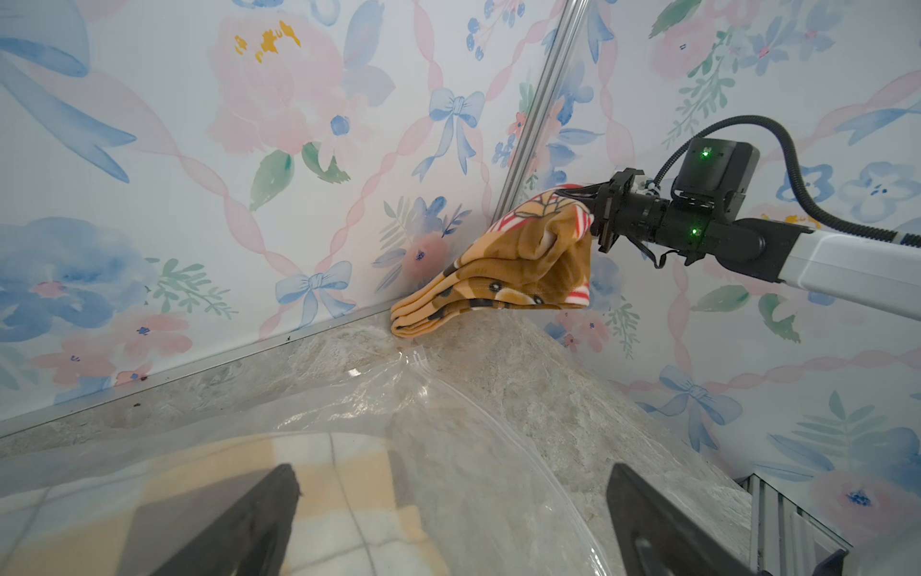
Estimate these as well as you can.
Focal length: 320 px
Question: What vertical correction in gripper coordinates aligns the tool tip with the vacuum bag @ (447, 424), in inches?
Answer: Down 12.7 inches.

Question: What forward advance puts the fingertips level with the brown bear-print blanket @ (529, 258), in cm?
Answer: 34.3 centimetres.

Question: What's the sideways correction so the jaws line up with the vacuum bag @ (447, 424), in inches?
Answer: Left 0.4 inches.

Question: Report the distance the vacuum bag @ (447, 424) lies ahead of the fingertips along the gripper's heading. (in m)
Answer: 0.312 metres.

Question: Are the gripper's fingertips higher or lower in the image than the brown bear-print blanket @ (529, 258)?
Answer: Lower.

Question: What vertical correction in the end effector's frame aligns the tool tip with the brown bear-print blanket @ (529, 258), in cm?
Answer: Down 6.8 centimetres.

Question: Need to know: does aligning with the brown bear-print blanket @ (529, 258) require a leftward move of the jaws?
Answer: No.

